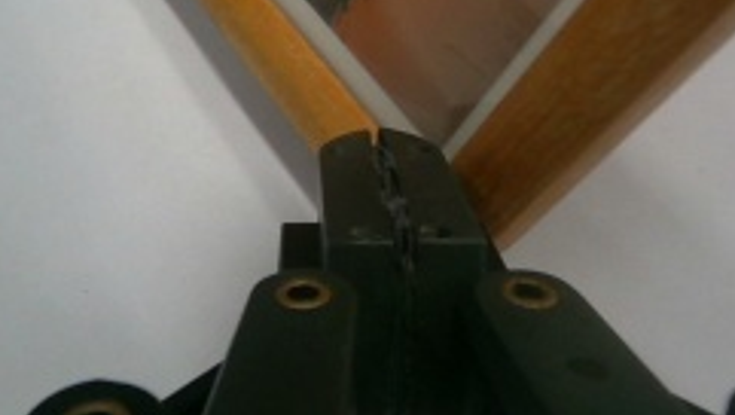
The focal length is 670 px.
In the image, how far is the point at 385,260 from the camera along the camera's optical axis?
7.3cm

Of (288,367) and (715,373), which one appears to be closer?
(288,367)

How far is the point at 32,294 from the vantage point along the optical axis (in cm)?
11.9

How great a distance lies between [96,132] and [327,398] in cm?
10.1

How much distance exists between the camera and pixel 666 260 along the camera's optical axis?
5.32 inches

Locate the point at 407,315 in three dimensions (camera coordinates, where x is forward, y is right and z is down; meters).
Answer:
(0.074, 0.004, 0.012)

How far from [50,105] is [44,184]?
0.019 m

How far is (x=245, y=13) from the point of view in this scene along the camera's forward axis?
0.129m

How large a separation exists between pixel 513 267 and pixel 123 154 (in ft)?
0.268

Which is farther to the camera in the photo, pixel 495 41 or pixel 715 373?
pixel 715 373

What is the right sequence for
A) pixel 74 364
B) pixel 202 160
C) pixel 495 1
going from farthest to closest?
pixel 202 160
pixel 74 364
pixel 495 1

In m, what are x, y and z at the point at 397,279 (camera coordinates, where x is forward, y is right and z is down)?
(0.074, 0.003, 0.008)

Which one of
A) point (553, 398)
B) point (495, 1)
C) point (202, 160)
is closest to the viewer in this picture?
point (553, 398)

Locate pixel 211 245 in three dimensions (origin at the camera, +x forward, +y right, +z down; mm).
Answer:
(127, -30, 7)

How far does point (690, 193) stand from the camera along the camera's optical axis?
0.468 feet

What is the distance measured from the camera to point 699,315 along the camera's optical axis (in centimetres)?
13.1

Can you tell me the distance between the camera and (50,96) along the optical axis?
0.138 m

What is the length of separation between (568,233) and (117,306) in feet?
0.288

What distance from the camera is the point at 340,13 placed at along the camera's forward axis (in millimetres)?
122

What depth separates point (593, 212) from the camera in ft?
0.453

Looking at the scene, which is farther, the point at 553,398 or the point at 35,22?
the point at 35,22

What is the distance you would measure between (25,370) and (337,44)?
8.0cm

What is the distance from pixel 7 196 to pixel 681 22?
0.120 meters
